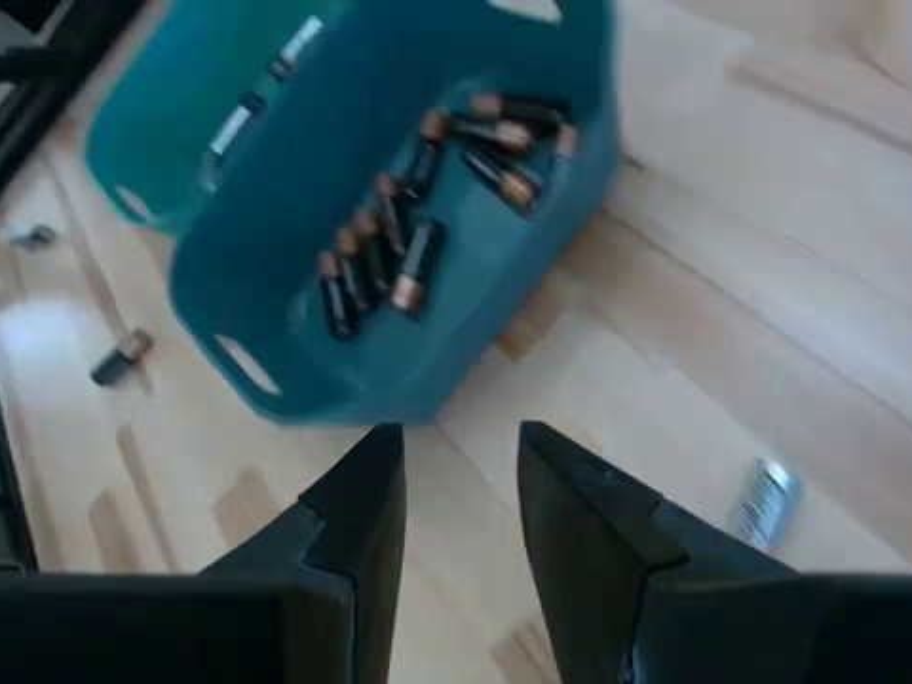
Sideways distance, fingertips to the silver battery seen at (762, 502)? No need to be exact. 4 inches to the right
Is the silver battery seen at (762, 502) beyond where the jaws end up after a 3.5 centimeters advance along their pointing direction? Yes
